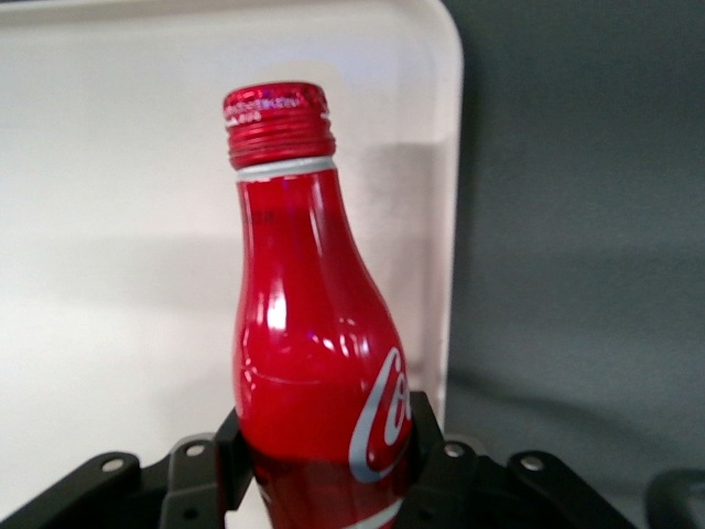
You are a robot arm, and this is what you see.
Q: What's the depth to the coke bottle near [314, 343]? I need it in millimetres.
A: Roughly 106 millimetres
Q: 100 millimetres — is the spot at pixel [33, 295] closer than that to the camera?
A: No
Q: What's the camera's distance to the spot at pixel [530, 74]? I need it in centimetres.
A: Roughly 15.7 centimetres
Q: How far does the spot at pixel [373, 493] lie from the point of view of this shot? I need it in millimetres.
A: Roughly 117 millimetres
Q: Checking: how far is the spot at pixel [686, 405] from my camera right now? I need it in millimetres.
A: Roughly 157 millimetres
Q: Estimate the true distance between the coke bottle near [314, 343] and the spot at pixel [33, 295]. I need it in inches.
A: Roughly 7.3 inches
